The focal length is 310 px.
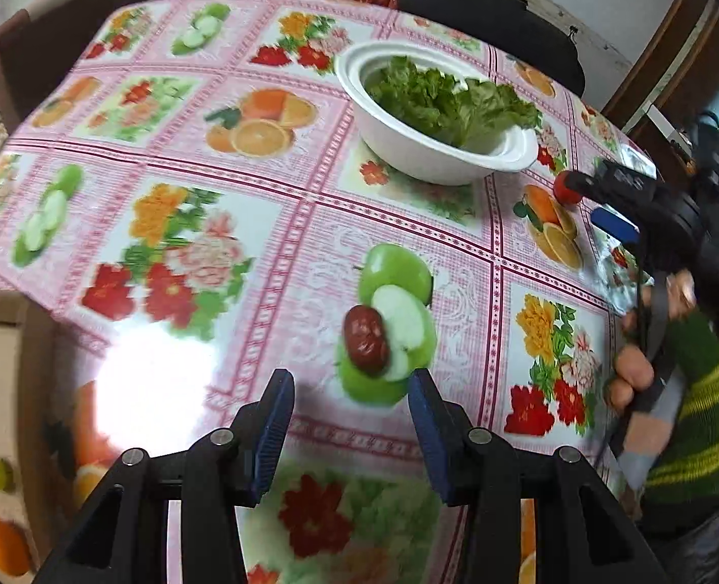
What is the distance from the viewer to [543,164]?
0.856 feet

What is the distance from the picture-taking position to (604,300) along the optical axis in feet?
0.672

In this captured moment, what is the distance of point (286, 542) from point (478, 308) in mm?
160

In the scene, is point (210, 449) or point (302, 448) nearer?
point (210, 449)

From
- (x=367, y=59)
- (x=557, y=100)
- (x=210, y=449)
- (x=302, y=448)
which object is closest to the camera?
(x=210, y=449)

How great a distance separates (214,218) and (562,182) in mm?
284

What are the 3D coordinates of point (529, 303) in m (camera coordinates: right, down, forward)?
(0.111, 0.007, 0.184)

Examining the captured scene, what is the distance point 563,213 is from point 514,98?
0.408 feet

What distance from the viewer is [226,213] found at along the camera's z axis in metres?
0.162

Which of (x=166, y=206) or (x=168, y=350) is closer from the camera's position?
(x=168, y=350)

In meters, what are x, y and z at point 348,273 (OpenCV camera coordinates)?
(-0.006, -0.010, 0.164)

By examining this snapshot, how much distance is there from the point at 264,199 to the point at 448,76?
6.23 inches

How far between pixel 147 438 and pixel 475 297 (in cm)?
18.9

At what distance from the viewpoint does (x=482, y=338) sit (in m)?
0.166

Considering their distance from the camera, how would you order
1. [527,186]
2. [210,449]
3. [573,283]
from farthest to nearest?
[527,186] > [573,283] > [210,449]

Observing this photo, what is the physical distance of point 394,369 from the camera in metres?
0.149

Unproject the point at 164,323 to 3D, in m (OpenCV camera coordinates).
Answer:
(-0.095, 0.015, 0.132)

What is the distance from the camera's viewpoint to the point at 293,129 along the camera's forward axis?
0.202 m

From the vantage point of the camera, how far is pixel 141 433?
109mm

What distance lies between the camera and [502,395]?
0.155 metres

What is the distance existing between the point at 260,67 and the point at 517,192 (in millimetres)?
250

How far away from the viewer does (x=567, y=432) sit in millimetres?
154

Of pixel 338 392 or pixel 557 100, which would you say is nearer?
pixel 338 392
